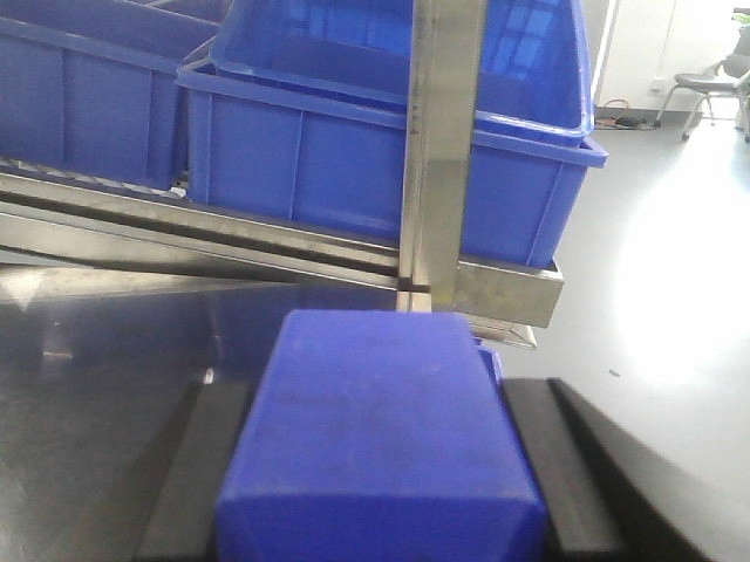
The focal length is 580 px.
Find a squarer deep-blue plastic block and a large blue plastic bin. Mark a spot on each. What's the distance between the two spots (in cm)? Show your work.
Squarer deep-blue plastic block: at (379, 453), depth ≈ 8.3 cm
Large blue plastic bin: at (326, 47), depth ≈ 91.6 cm
Gap in the image plane ≈ 37.4 cm
Depth gap = 91.6 - 8.3 = 83.3 cm
Straight-line distance = √(gap in the image plane² + depth gap²) = √(37.4² + 83.3²) = 91.3 cm
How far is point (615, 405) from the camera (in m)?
1.395
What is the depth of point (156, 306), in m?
0.581
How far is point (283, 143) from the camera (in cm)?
65.5
